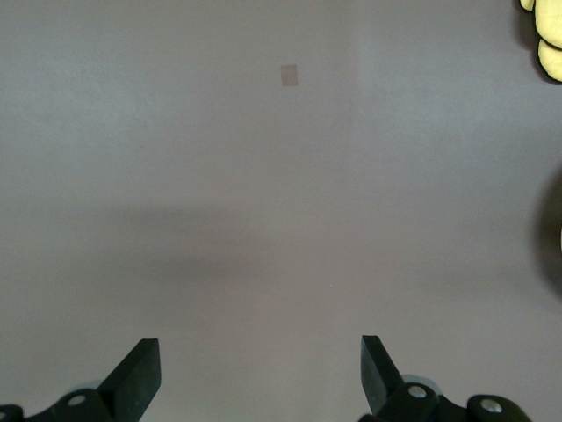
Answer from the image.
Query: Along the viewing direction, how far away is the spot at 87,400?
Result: About 4.1 in.
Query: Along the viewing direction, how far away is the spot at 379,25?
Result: About 19.1 in.
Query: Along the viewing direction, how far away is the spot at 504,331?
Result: About 21.8 in.
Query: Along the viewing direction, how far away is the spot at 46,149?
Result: About 21.2 in.
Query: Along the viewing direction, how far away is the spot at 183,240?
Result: About 21.8 in.
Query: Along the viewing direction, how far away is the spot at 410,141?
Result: About 20.0 in.
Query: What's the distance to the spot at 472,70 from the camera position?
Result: The camera is 19.2 in from the spot at 472,70.
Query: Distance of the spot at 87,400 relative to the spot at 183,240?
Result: It comes to 18.2 in.
